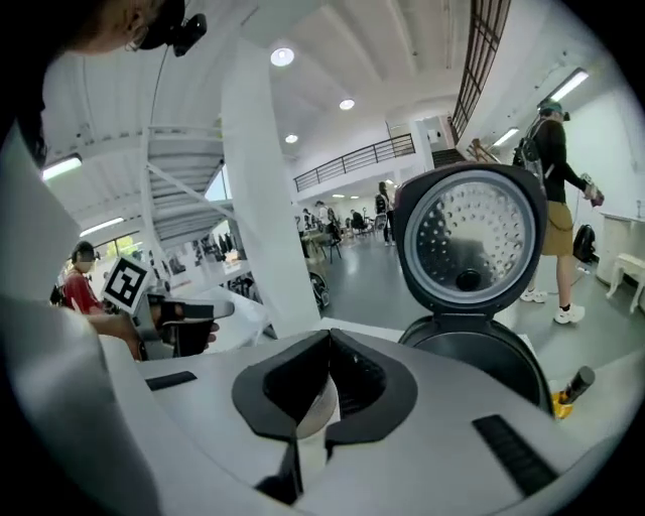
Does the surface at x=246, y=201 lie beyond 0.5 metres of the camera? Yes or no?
yes

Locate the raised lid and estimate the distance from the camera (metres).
x=470, y=237, 0.20 metres

